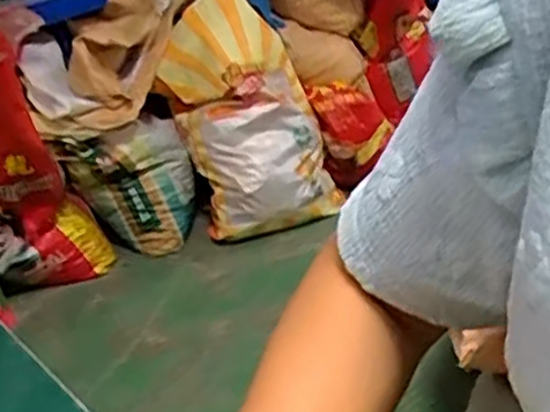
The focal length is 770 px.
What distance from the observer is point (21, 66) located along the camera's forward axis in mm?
1776

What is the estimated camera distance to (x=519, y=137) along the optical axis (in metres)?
0.271

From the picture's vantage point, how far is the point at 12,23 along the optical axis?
1654 mm

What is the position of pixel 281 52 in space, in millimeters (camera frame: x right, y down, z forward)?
(16, -382, 1926)

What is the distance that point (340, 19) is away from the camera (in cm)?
195.4

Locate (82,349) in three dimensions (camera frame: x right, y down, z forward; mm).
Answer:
(-411, 306, 1640)

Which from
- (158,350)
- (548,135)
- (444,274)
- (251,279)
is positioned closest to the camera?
(548,135)

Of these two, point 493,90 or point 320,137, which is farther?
point 320,137

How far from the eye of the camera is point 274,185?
72.90 inches

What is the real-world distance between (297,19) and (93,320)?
2.863 feet

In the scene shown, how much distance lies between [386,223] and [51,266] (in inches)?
62.17

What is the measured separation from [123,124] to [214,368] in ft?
2.082

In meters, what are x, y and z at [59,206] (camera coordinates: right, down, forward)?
(-0.503, 0.000, 1.803)

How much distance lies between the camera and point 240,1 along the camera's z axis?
6.292 ft

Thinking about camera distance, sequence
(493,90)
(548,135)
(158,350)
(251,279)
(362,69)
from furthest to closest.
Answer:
1. (362,69)
2. (251,279)
3. (158,350)
4. (493,90)
5. (548,135)

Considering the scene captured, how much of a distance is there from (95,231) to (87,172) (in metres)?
0.153

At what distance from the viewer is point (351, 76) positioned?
1.984 m

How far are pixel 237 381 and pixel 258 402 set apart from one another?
128.6 cm

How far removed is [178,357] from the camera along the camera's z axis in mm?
1634

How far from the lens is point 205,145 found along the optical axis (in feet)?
6.241

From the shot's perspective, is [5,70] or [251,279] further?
[251,279]

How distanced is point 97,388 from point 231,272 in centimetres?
45.7
